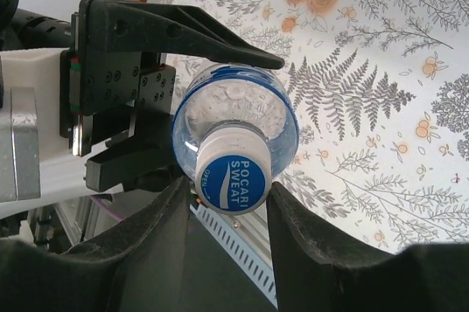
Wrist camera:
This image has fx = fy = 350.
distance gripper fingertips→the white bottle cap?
0.021m
